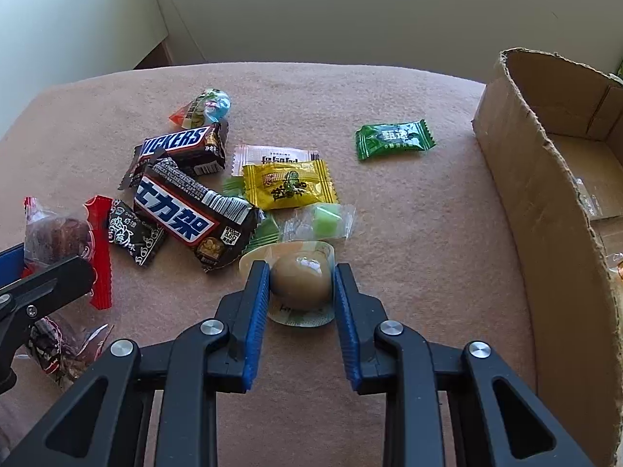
From the camera's view, is the claim 'the green candy near (374, 140) is not left of the yellow candy near (272, 186)' mistaken?
Answer: No.
If columns are counted from the image's right edge, is the yellow candy near (272, 186)'s column number minus the green candy near (374, 140)'s negative or positive?
Answer: Positive.
